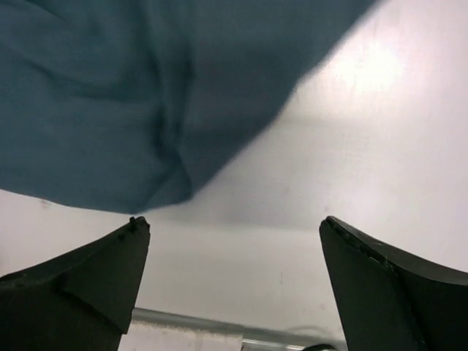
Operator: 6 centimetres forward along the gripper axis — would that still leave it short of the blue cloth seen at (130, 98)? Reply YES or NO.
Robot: YES.
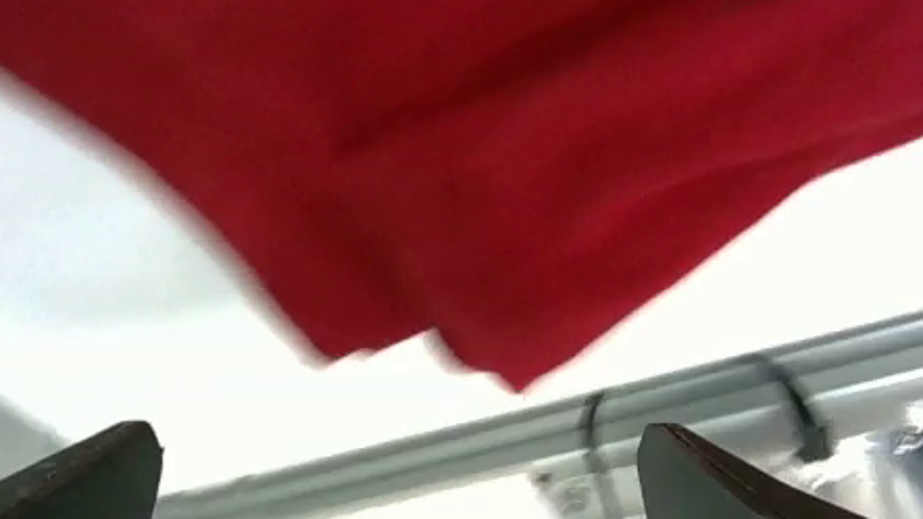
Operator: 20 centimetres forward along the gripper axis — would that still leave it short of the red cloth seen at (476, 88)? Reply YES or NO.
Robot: NO.
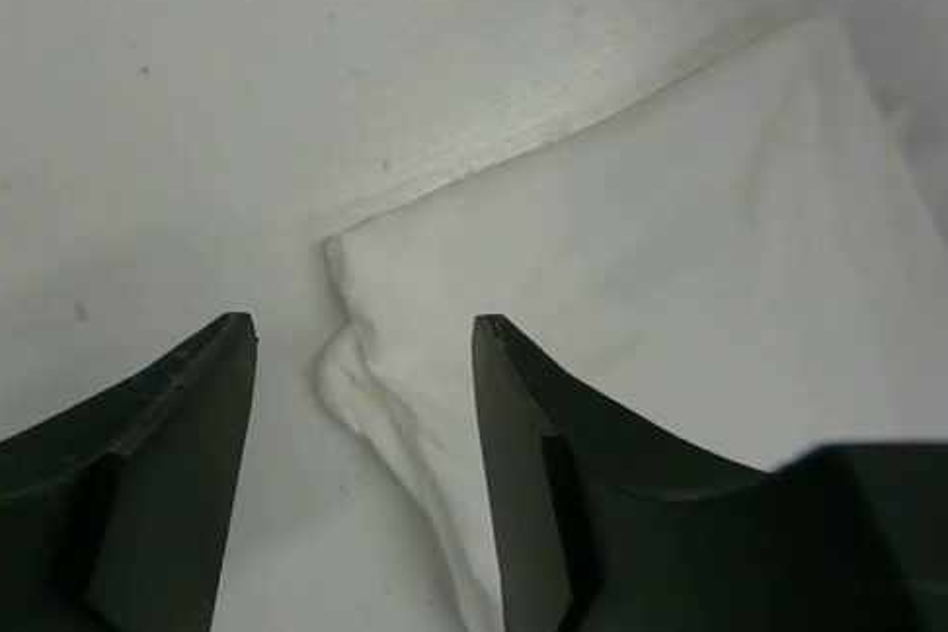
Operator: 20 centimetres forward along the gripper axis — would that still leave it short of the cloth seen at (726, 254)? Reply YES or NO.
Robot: NO.
